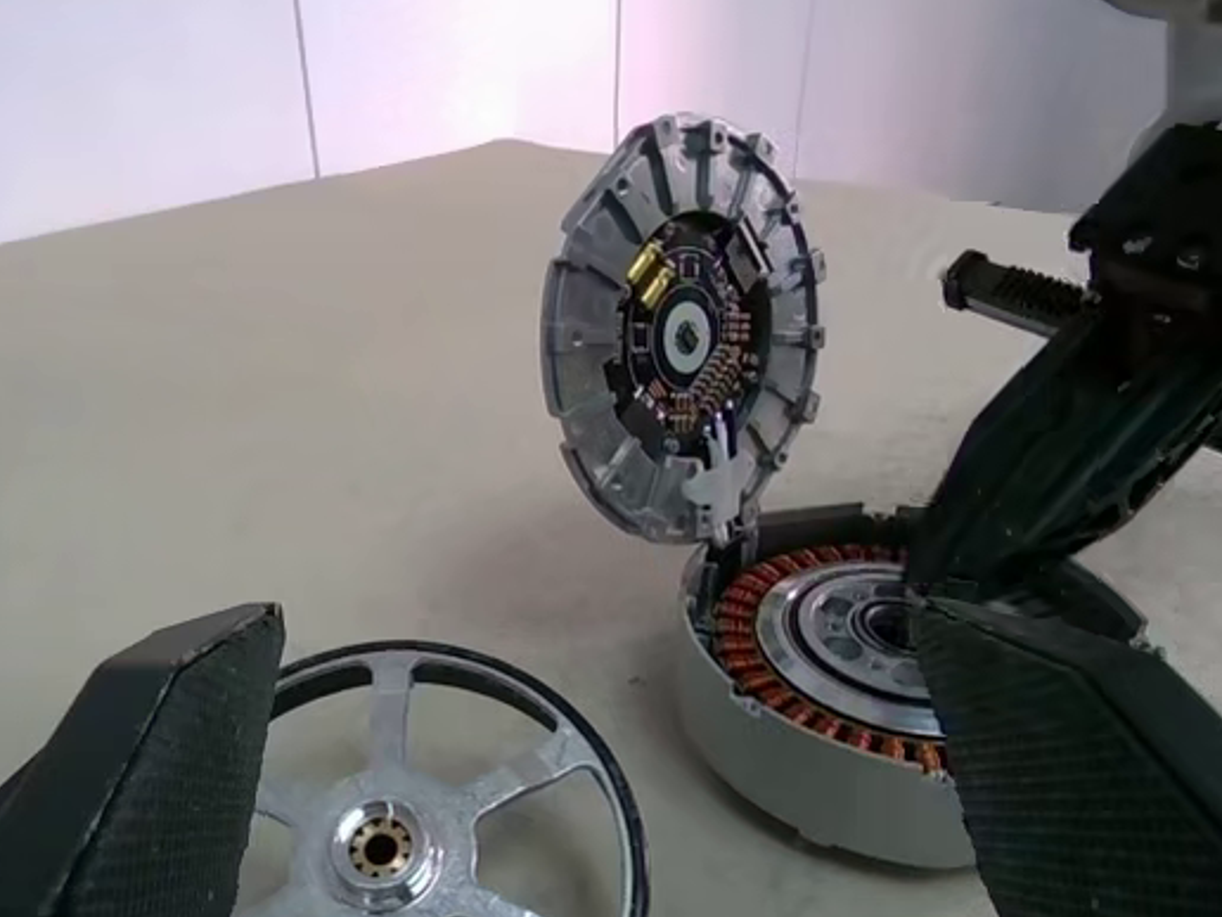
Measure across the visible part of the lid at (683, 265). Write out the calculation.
True span ≈ 8.6 cm
Edge pixels: (683, 114), (683, 541)
Span in pixels = 541 − 114 = 427 px
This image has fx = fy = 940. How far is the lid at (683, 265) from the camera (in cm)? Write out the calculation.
Depth = focal length × true span / span in pixels = 940 × 8.6 / 427 = 18.9 cm
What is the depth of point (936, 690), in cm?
9.8
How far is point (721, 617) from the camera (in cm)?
20.1
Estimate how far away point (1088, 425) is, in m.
0.17
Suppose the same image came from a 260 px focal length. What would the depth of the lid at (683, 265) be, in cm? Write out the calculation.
Depth = focal length × true span / span in pixels = 260 × 8.6 / 427 = 5.2 cm
